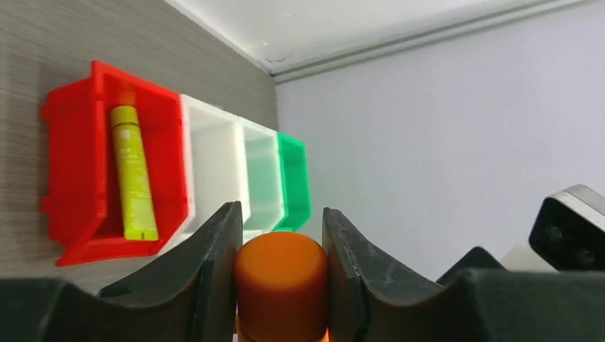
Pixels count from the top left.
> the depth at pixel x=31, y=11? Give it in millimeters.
393mm, roughly.
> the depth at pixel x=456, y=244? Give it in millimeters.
768mm, roughly.
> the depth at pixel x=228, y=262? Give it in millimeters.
114mm, roughly.
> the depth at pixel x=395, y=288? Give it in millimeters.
76mm, roughly.
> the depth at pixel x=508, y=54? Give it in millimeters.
775mm, roughly.
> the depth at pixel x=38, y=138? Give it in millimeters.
381mm, roughly.
